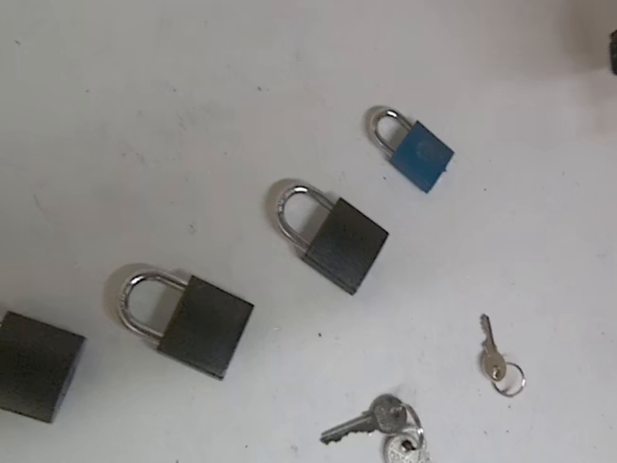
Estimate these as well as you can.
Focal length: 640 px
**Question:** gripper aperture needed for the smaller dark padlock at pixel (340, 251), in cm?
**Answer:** 3.2 centimetres

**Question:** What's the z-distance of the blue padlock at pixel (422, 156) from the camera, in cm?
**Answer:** 30.6 centimetres

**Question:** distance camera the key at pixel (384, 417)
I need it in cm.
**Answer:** 28.3 centimetres

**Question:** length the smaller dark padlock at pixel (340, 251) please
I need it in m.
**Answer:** 0.052 metres

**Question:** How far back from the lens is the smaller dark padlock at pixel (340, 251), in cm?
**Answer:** 28.1 centimetres

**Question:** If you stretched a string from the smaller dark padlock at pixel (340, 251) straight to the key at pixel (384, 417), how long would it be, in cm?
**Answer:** 7.2 centimetres

